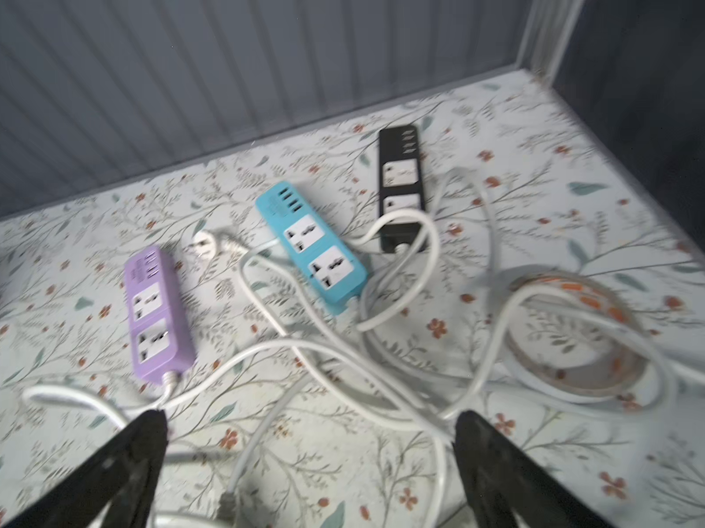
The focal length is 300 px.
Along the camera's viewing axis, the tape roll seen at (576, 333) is 26.8 centimetres out.
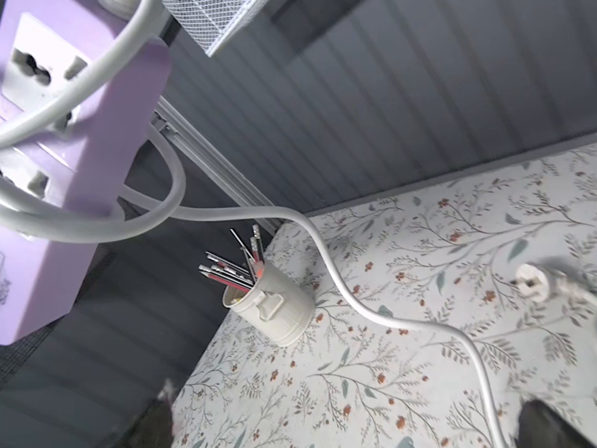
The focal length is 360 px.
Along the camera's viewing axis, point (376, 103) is 55.3 centimetres out.
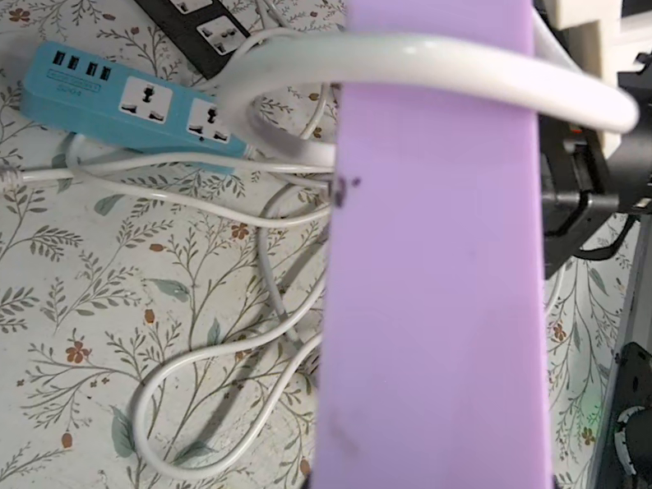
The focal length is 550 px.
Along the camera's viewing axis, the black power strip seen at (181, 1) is 51.8 centimetres out.
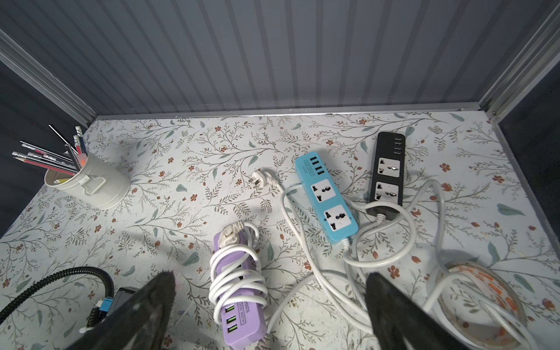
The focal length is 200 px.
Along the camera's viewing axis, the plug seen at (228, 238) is 31.6 centimetres out.
